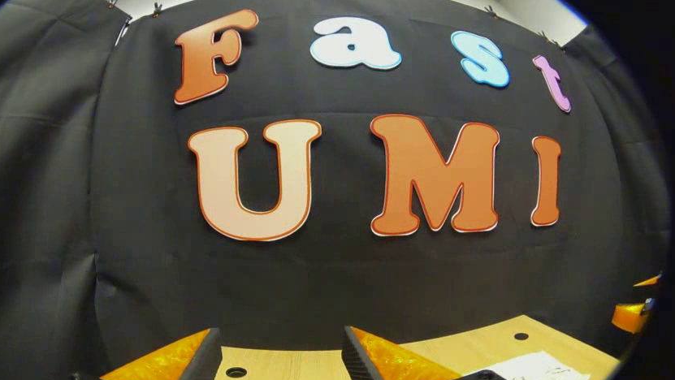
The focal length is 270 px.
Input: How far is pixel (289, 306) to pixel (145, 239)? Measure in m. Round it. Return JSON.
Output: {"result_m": 0.41}
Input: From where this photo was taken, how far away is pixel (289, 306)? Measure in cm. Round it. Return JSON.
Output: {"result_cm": 56}
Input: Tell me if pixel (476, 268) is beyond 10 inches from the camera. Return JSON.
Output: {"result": true}
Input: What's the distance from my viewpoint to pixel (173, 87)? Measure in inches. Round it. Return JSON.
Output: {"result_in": 23}
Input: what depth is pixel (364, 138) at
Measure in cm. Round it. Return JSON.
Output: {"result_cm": 60}
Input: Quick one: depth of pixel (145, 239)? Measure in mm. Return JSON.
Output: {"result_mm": 496}
